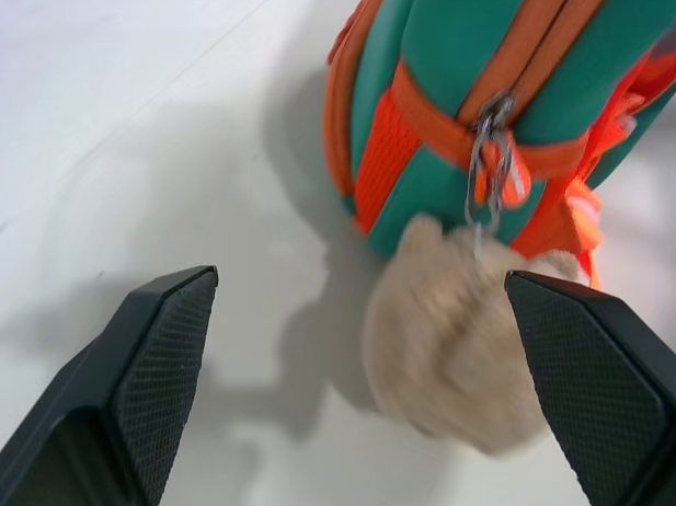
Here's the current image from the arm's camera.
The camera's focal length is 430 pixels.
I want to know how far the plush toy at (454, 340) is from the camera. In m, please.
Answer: Its depth is about 0.12m.
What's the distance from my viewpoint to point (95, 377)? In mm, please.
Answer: It's 61mm away.
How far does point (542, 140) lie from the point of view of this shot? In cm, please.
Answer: Close to 13cm.
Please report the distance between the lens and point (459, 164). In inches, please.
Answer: The camera is 5in from point (459, 164).
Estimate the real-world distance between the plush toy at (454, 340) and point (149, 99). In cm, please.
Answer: roughly 21cm
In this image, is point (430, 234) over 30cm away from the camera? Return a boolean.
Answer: False
